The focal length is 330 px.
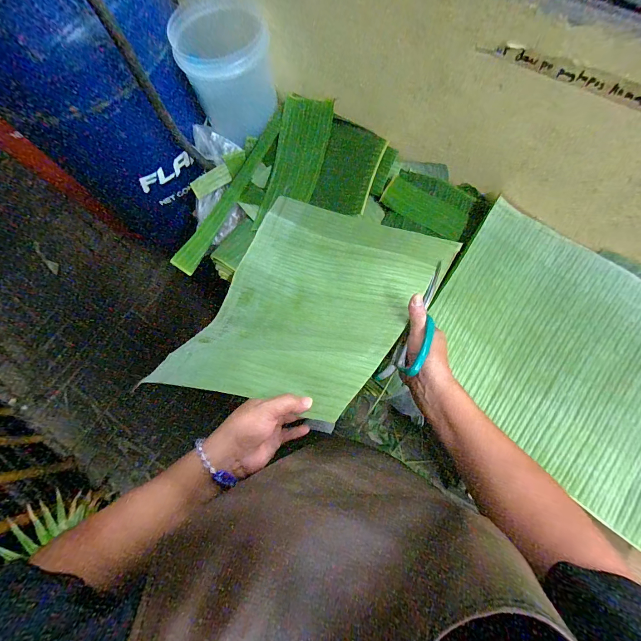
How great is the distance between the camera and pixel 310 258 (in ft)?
1.910

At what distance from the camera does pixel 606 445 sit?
522mm

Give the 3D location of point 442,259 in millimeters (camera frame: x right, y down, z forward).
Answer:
(198, -99, 529)

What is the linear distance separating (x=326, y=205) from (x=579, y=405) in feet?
1.831

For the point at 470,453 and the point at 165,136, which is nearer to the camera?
the point at 470,453

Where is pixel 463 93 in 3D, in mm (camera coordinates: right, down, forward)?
(212, -337, 484)

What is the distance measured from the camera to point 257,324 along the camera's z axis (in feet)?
1.745

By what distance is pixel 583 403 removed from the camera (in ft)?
1.753

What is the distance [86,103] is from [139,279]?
1.161 ft

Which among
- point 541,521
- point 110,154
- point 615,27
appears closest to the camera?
point 541,521

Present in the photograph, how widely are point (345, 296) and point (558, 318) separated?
14.53 inches

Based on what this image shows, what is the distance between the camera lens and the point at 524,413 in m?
0.545

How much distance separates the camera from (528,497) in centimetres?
31.1

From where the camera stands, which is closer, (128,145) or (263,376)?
(263,376)

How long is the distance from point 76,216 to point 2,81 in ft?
0.688

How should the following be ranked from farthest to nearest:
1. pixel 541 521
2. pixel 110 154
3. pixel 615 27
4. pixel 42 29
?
pixel 110 154 > pixel 42 29 > pixel 615 27 > pixel 541 521

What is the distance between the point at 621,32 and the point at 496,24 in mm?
129

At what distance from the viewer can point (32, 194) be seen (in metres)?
0.546

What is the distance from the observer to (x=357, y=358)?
16.80 inches

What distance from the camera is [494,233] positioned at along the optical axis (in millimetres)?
575

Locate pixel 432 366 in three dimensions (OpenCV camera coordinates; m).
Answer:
(0.139, 0.057, 0.403)

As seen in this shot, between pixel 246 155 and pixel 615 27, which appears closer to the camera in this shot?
pixel 615 27

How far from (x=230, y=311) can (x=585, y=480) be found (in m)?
0.641
